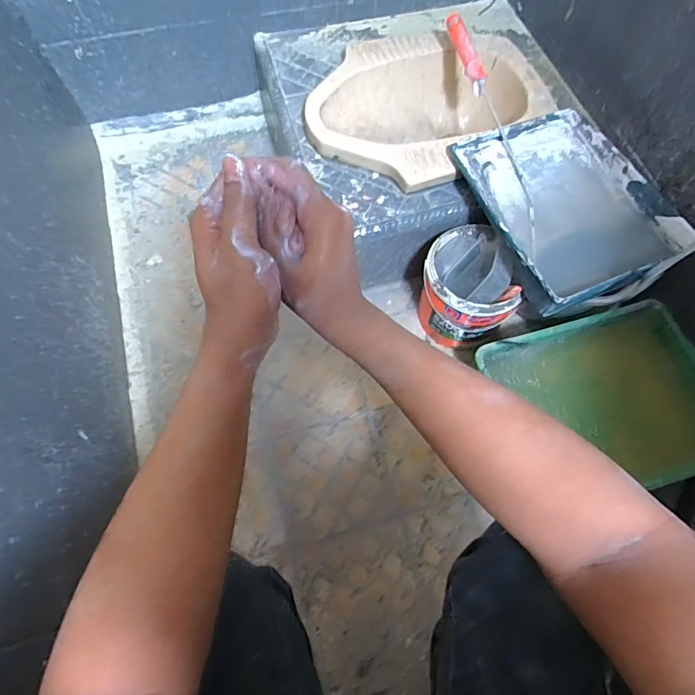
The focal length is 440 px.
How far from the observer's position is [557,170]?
784 millimetres

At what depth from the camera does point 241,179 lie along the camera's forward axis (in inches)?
11.28

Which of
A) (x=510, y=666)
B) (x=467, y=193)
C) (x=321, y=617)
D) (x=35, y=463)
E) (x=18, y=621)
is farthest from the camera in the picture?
(x=467, y=193)

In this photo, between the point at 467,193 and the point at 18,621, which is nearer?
the point at 18,621

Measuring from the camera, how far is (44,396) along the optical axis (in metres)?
0.59

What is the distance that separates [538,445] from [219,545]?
9.34 inches

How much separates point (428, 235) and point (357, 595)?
0.66m

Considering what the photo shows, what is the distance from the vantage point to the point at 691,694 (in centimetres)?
22.2

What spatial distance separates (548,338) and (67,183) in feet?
3.17

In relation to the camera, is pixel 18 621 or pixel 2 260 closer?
pixel 18 621

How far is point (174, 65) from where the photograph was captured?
1013 millimetres

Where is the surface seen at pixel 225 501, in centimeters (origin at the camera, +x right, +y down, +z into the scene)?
(-9.0, 11.4, 32.6)

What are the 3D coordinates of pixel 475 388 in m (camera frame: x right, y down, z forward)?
(0.096, 0.030, 0.320)

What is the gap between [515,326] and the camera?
0.93 metres

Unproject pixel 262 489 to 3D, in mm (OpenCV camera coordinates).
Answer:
(-160, 272, 839)

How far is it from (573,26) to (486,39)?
0.17 m

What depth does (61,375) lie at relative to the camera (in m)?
0.64

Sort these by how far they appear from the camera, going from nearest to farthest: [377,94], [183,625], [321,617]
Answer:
[183,625], [321,617], [377,94]

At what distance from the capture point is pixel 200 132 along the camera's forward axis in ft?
3.76

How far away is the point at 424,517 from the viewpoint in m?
0.78

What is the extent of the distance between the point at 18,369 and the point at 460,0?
3.940ft

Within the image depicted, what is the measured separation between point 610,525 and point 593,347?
79.9cm

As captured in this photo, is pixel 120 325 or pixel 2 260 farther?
pixel 120 325
